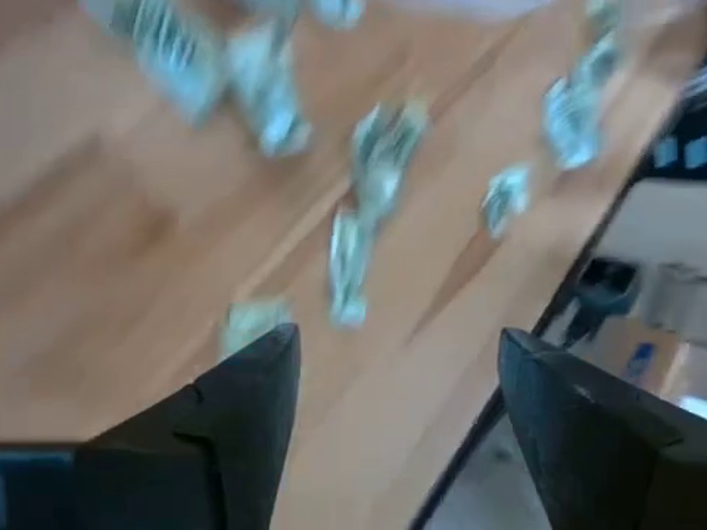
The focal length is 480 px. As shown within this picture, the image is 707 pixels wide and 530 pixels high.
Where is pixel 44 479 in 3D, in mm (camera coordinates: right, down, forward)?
(-23, 16, 36)

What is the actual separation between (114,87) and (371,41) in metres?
0.12

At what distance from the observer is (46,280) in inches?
6.34

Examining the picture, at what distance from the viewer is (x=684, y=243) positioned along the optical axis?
3283mm

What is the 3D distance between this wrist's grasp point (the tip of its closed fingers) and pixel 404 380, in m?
0.20

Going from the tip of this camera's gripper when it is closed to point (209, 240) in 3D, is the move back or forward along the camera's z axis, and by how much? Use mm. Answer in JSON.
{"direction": "forward", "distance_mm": 88}

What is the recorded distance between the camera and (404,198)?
268mm

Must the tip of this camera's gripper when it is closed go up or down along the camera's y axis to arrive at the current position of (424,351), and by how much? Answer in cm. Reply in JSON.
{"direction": "down", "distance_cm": 3.6}

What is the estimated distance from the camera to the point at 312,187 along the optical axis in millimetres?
225

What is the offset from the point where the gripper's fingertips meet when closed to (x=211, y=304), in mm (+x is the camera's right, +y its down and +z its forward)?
(-72, -4, 93)

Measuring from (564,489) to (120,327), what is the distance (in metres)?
0.16

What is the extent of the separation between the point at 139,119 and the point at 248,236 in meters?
0.06

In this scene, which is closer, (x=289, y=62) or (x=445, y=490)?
(x=289, y=62)

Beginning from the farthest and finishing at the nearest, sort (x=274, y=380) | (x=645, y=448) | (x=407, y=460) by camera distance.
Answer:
(x=407, y=460) → (x=274, y=380) → (x=645, y=448)

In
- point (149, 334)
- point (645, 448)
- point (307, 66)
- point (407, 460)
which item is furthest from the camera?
point (407, 460)

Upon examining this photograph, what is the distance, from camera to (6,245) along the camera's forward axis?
152 millimetres

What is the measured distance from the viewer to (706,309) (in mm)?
3388

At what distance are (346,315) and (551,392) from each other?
0.580ft

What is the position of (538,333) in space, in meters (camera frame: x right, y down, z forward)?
(0.160, 0.059, 0.410)

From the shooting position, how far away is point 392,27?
0.24 meters

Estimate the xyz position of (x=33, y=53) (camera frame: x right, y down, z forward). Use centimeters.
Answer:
(-9.8, -6.5, 14.7)

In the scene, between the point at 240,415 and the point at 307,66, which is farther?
the point at 307,66

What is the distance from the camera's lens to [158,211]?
0.18m

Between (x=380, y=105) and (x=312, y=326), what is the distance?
117 mm

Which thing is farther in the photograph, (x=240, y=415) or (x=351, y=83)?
(x=351, y=83)

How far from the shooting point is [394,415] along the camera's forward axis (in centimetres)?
30.0

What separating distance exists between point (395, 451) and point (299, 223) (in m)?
0.17
